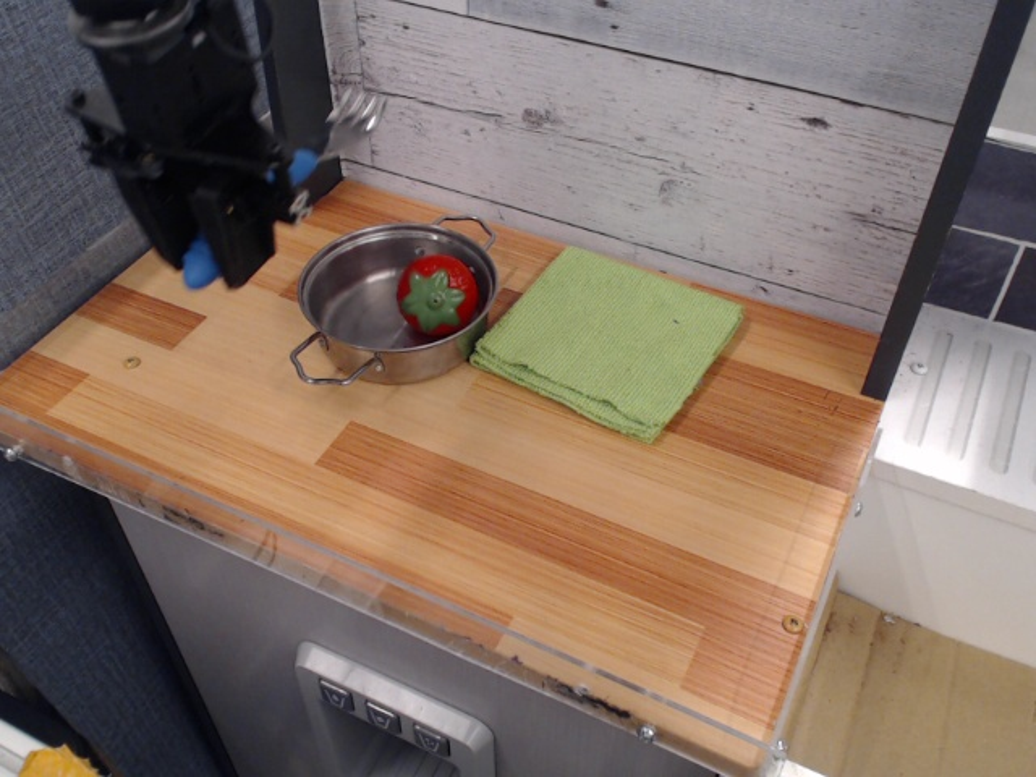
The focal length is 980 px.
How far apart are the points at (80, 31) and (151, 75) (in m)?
0.02
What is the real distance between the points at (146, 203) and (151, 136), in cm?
3.5
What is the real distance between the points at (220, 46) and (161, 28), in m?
0.04
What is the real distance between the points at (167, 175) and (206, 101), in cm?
3.9
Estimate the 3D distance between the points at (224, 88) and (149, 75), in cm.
3.4
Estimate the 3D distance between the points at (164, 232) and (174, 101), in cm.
7.0
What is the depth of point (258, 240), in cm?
39.6
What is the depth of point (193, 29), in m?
0.34
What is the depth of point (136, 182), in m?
0.37
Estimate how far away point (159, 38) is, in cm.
31.9
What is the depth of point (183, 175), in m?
0.37
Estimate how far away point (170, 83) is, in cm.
33.5
